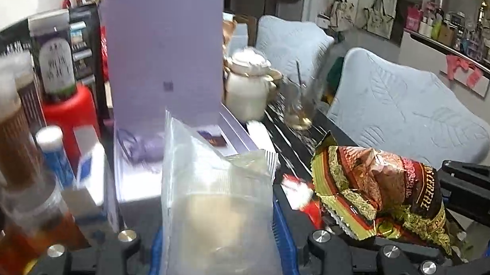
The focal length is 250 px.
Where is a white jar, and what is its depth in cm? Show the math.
Location: (247, 86)
Edges: (249, 120), (250, 47)
Size in pixels = √((250 − 249)² + (120 − 47)²) = 73 px
Physical size ≈ 15.7 cm
Distance = focal length × physical size / size in pixels = 250 × 15.7 / 73 = 53.8 cm
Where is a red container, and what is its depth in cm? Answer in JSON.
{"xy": [75, 113], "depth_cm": 28.5}
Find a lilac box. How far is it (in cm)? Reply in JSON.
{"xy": [163, 32], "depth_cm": 41.1}
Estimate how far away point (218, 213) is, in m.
0.092
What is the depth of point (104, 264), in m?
0.061
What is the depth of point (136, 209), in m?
0.284
